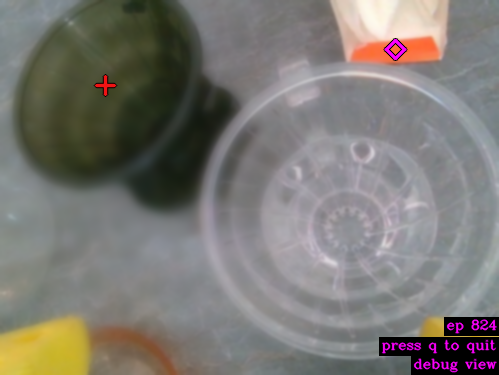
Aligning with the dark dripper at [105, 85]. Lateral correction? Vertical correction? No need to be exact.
left: 3 inches / up: 1 inch

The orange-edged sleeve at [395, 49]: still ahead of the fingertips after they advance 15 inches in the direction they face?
no

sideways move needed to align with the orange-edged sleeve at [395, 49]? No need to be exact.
right: 3 inches

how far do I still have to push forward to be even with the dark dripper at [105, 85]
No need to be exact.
6 inches

